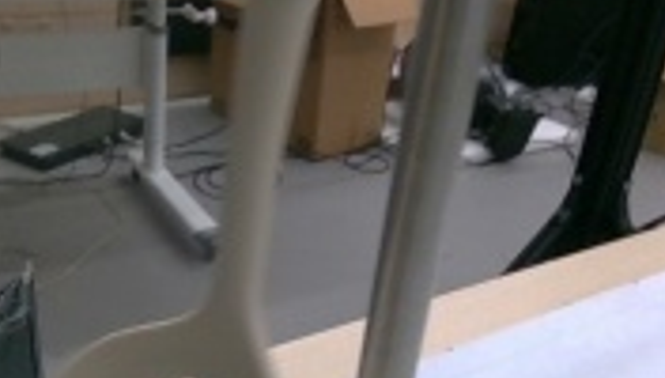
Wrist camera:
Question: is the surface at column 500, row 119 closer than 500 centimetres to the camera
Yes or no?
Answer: yes

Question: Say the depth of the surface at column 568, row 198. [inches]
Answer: Its depth is about 65.4 inches.

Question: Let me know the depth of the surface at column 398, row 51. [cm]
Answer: It's about 285.6 centimetres away.

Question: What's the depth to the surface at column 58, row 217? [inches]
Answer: About 77.7 inches.

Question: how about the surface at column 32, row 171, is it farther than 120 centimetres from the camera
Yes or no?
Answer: yes

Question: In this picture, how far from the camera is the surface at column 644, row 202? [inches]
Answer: It's 100.8 inches away.

